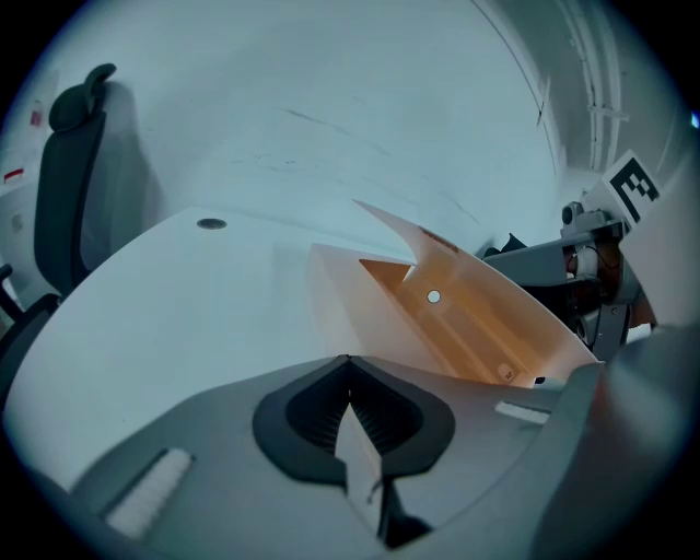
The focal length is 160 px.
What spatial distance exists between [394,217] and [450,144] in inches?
14.94

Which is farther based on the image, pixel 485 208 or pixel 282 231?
pixel 485 208

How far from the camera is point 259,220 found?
425 millimetres

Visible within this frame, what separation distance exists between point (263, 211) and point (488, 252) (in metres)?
1.15

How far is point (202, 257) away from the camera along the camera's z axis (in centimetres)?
21.3

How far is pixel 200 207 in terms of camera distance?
352mm

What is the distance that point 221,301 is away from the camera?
169 millimetres

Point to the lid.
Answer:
(498, 318)

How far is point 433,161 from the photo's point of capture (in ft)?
1.65

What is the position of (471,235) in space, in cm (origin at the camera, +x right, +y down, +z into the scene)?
(69.3, -22.8, 79.3)

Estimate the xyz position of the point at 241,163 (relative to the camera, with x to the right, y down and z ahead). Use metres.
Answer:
(-0.289, -0.302, 0.344)

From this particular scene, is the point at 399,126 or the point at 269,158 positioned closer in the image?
the point at 269,158

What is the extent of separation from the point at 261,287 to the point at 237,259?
0.08 meters

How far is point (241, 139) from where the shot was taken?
0.31 metres

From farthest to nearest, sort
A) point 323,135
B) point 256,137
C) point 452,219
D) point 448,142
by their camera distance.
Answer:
point 452,219
point 448,142
point 323,135
point 256,137

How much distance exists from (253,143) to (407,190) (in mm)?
513

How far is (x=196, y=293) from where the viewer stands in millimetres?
159

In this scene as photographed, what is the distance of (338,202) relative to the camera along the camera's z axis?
1.632ft
